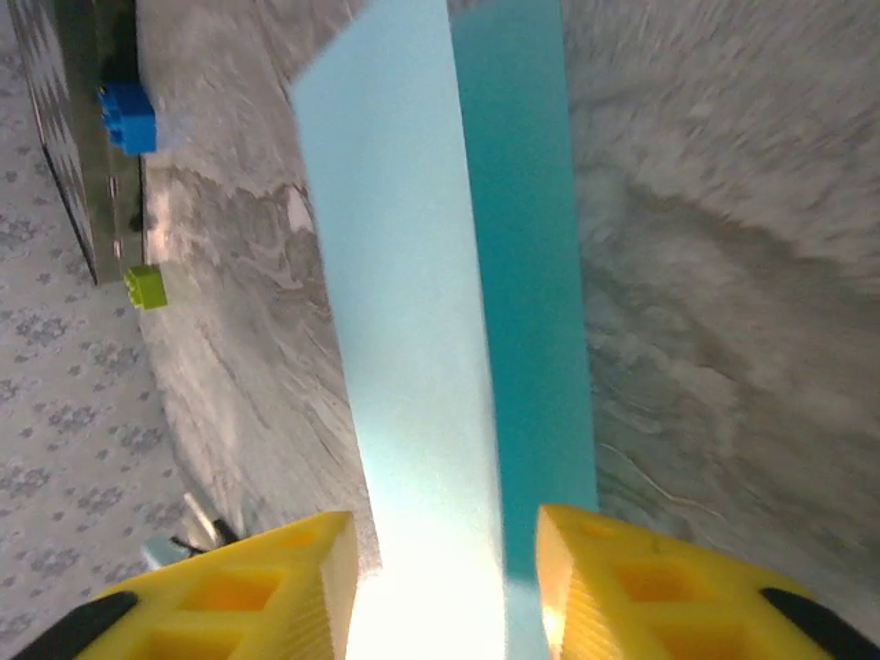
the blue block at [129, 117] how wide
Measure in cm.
3.0cm
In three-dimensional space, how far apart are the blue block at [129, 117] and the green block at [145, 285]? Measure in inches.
6.6in
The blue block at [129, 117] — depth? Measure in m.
0.333m
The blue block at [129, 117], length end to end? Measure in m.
0.043m
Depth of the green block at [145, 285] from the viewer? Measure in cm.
45.8cm
